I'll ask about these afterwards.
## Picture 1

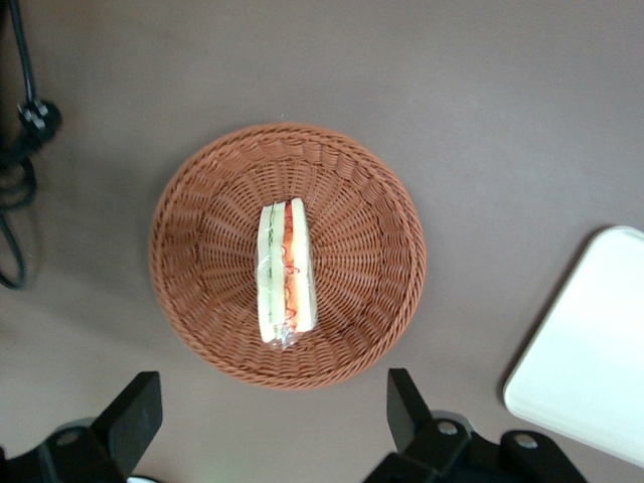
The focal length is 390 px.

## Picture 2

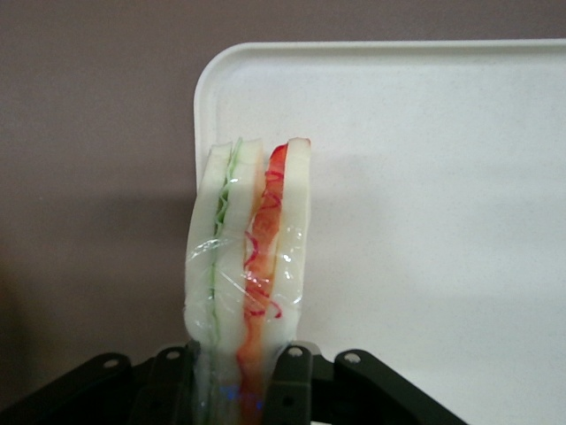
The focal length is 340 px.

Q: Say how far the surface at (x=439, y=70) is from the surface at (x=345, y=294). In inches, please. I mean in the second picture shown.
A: Somewhere around 5.7 inches.
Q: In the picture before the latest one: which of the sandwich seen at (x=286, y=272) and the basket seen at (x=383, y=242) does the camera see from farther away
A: I think the basket.
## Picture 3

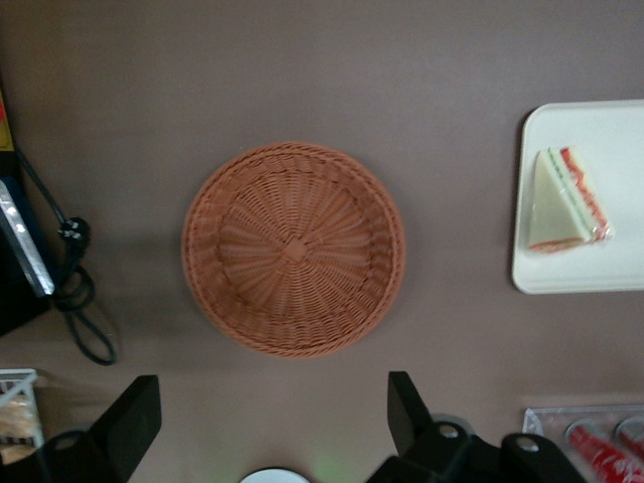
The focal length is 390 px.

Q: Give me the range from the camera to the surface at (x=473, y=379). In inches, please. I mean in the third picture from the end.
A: That's 19.6 inches.
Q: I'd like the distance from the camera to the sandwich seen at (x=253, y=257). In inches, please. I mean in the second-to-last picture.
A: About 5.3 inches from the camera.
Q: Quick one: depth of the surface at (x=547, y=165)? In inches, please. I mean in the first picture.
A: It's about 17.1 inches away.
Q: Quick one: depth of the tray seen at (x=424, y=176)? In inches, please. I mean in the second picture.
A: I'd say 8.1 inches.
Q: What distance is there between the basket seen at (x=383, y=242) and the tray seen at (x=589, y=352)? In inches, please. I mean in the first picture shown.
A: About 11.7 inches apart.
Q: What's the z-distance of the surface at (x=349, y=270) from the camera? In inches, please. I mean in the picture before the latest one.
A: Looks like 8.6 inches.
